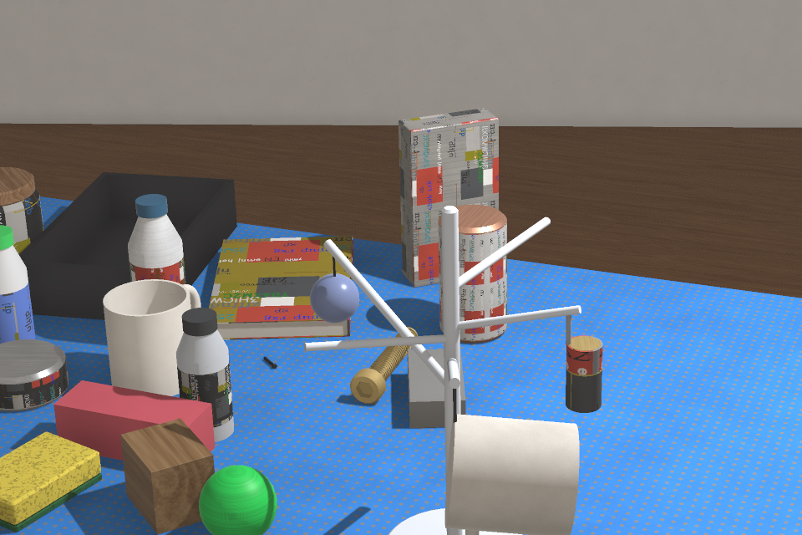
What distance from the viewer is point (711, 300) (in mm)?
1751

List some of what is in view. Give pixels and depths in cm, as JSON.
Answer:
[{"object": "bolt", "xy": [378, 373], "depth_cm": 156.6}, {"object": "ball", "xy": [334, 298], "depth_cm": 136.5}]

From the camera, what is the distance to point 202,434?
1481mm

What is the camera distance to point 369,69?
4473mm

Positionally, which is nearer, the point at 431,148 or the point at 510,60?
the point at 431,148

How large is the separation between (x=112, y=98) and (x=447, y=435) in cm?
342.2

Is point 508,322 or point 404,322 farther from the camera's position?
point 404,322

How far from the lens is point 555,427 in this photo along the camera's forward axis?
3.923 feet

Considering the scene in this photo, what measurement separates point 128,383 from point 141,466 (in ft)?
0.720

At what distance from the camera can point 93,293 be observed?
1.735 metres

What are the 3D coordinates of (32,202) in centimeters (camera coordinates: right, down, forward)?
(-38.4, -6.7, 179.4)

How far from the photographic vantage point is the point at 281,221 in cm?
395.2

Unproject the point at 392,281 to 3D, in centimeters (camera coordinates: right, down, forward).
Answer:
(-0.9, 1.5, 181.3)

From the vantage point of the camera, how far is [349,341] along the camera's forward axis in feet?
4.046

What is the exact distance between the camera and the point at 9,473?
142.1cm

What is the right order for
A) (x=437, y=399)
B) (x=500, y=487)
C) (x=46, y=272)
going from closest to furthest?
(x=500, y=487) < (x=437, y=399) < (x=46, y=272)

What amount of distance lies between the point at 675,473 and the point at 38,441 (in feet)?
1.773

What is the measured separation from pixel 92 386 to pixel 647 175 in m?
2.791
